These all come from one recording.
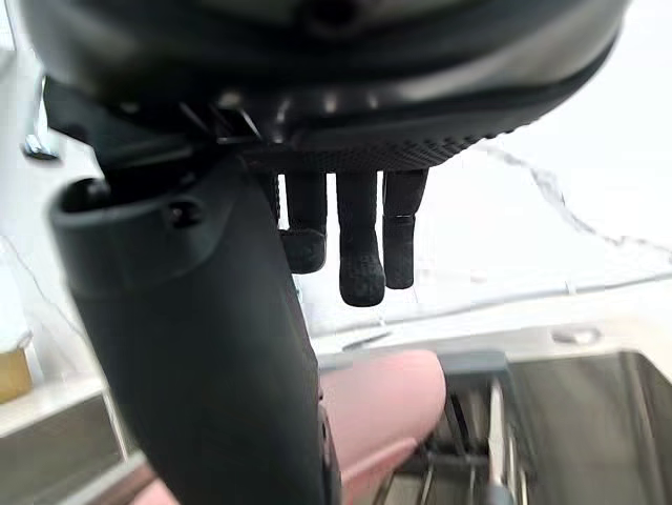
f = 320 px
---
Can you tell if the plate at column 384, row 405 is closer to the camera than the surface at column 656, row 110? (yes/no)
yes

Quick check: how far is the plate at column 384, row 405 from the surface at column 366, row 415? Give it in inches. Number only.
0.5

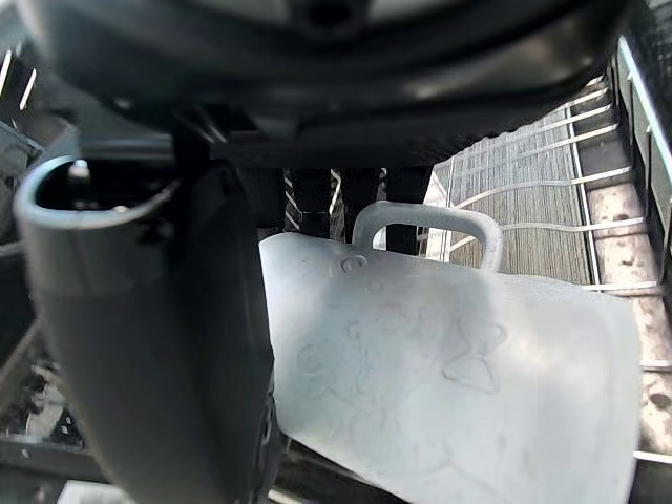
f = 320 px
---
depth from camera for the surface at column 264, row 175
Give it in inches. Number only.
4.0

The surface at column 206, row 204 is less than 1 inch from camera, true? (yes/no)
no

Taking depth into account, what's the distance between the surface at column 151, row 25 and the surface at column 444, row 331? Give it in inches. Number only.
3.0

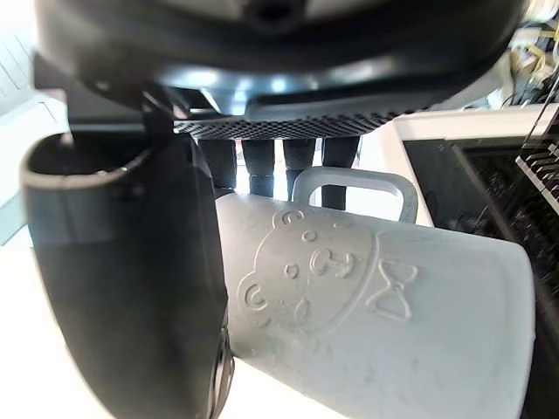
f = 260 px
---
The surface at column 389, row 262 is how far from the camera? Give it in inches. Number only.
2.9

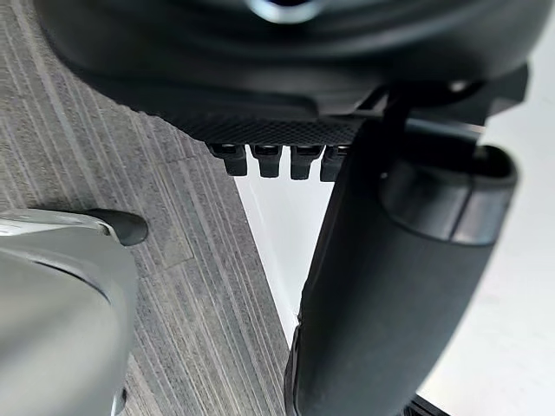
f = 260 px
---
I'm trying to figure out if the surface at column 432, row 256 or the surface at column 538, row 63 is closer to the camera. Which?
surface at column 432, row 256

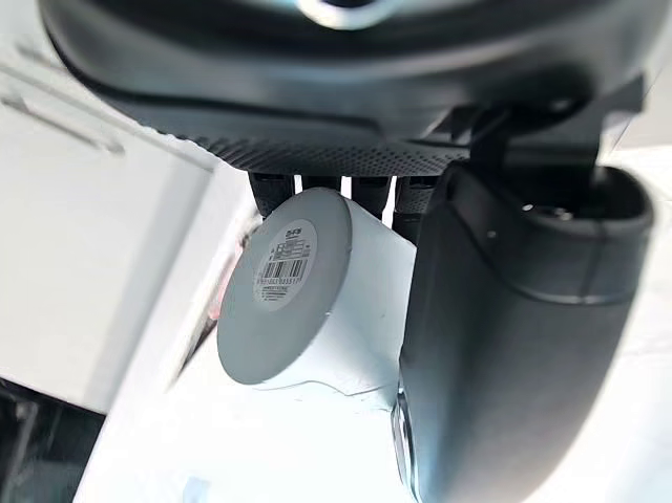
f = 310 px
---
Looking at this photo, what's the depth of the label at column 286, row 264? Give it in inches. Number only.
4.0

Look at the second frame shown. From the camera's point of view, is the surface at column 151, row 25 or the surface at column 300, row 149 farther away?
surface at column 300, row 149

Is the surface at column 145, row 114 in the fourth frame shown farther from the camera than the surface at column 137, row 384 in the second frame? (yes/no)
yes

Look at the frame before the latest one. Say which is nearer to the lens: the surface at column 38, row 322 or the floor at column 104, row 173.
surface at column 38, row 322

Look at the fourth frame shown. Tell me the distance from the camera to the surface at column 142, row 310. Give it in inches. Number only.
20.9

